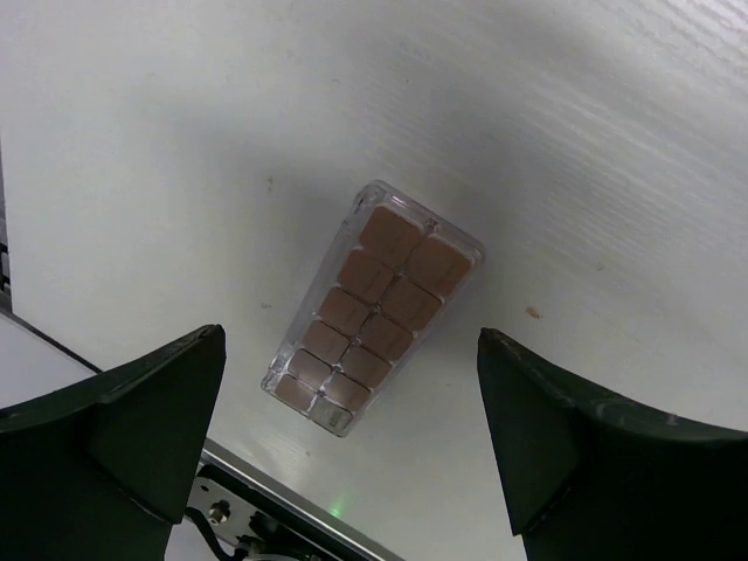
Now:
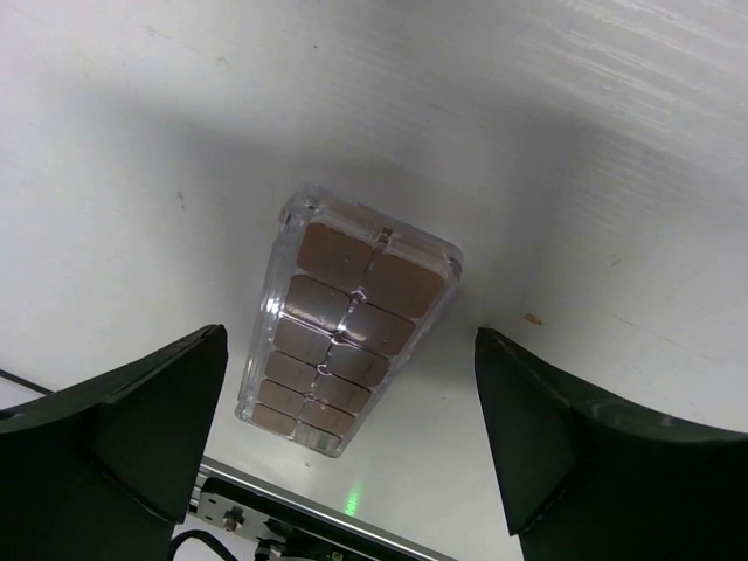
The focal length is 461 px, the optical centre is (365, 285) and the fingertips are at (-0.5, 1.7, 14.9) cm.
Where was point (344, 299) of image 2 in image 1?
[388, 275]
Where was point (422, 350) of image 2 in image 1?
[440, 332]
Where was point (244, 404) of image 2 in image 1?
[272, 375]
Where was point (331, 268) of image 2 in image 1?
[384, 247]
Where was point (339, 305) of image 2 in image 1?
[383, 280]
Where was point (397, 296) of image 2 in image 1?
[432, 275]
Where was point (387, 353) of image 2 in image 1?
[413, 328]
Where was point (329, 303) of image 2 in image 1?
[375, 277]
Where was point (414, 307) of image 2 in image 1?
[443, 286]
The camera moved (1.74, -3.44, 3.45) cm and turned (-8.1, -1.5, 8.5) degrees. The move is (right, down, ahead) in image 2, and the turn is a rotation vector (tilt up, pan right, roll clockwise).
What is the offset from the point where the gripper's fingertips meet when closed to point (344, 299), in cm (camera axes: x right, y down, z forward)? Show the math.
Match in image 1: (388, 275)
Lens distortion: small
Corrected for the turn = (388, 275) rotated by (8.1, 1.5, -8.5) degrees = (394, 205)
Parallax in y = 205 − 299 = -94 px
Pixels from centre = 205 − 285 = -80 px
Depth = (focal length × move down − pixels from centre × move ahead) / parallax = (461 × (-3.44) − (-80) × 3.45) / (-94) = (-1585.84 − (-276)) / (-94) = -1309.84 / (-94) = 13.9 cm
Right of the camera = (x − centre x) × depth / focal length = (344 − 365) × 13.9 / 461 = -0.6 cm
Down from the camera = (y − centre y) × depth / focal length = (299 − 285) × 13.9 / 461 = 0.4 cm
From the fingertips = (right, down, depth) − fingertips = (-0.6, 0.4, 13.9) − (-0.5, 1.7, 14.9) = (-0.1, -1.3, -1.0) cm
Would the fingertips close on that exact spot? maybe
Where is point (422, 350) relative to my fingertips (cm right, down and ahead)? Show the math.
Match in image 1: (440, 332)
Lens distortion: small
Corrected for the turn = (440, 332) rotated by (8.1, 1.5, -8.5) degrees = (454, 254)
Parallax in y = 254 − 350 = -96 px
Pixels from centre = 254 − 285 = -31 px
Depth = (focal length × move down − pixels from centre × move ahead) / parallax = (461 × (-3.44) − (-31) × 3.45) / (-96) = (-1585.84 − (-106.95)) / (-96) = -1478.89 / (-96) = 15.4 cm
Right of the camera = (x − centre x) × depth / focal length = (422 − 365) × 15.4 / 461 = 1.9 cm
Down from the camera = (y − centre y) × depth / focal length = (350 − 285) × 15.4 / 461 = 2.2 cm
From the fingertips = (right, down, depth) − fingertips = (1.9, 2.2, 15.4) − (-0.5, 1.7, 14.9) = (2.4, 0.5, 0.5) cm
Would the fingertips close on that exact spot? maybe
